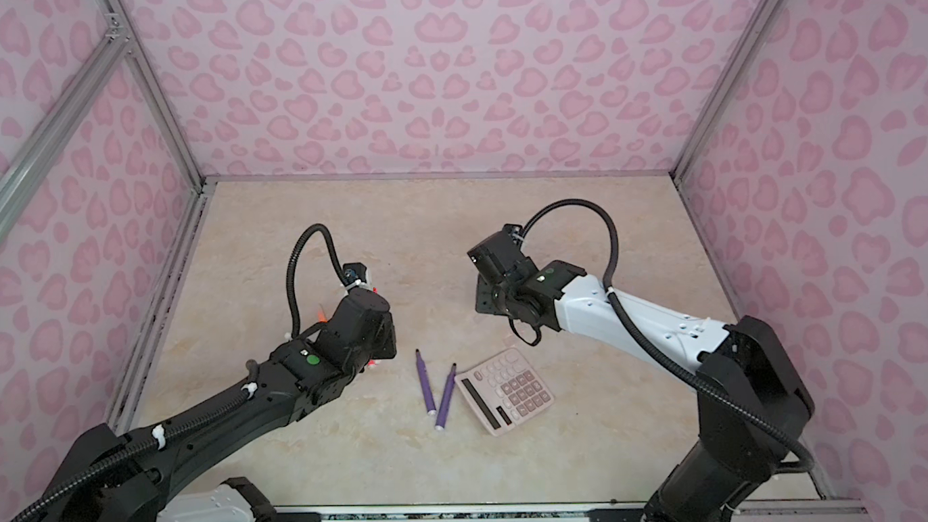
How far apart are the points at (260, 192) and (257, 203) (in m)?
0.039
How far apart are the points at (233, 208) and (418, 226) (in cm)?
43.6
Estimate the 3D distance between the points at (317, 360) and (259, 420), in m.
0.101
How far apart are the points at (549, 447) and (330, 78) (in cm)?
81.5
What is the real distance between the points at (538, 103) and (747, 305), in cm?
60.4
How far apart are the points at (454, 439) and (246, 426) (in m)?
0.440
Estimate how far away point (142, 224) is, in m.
1.062
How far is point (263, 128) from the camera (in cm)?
115.6
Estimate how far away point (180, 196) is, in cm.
122.4
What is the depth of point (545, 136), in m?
1.187
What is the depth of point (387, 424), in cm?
86.9
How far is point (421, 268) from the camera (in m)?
1.063
